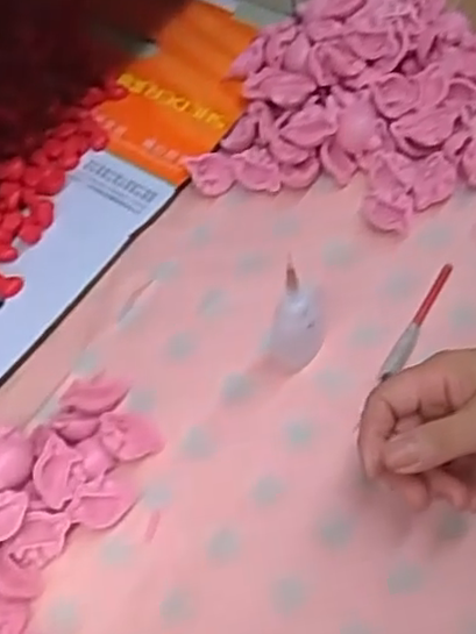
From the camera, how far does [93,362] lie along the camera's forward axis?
0.49 m

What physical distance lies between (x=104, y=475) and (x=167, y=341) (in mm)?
96

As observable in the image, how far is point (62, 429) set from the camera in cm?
45.2

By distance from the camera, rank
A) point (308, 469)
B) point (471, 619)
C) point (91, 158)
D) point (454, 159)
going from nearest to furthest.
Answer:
point (471, 619), point (308, 469), point (454, 159), point (91, 158)

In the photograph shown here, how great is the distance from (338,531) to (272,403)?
8.2cm

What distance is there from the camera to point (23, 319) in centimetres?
51.9

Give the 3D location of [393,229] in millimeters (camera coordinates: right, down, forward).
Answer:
(100, -56, 508)

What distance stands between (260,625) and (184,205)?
0.28 meters

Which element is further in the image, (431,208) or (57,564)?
(431,208)

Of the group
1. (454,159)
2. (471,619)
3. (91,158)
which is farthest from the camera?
(91,158)

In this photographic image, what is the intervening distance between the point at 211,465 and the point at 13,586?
12.5 centimetres

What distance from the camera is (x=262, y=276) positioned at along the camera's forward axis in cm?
52.6

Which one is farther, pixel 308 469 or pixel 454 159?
pixel 454 159

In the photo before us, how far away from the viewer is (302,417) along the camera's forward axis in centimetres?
45.5

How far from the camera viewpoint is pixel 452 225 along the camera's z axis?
508mm

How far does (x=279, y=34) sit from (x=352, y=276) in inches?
7.33

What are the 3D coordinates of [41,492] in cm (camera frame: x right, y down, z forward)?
(-11.0, 9.9, 44.0)

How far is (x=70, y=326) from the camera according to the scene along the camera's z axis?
524 mm

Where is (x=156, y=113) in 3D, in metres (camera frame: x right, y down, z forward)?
(-0.060, -0.149, 0.581)

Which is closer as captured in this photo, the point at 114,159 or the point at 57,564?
the point at 57,564

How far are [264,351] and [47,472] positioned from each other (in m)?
0.15

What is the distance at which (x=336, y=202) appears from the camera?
0.54m

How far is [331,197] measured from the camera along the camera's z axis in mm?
538
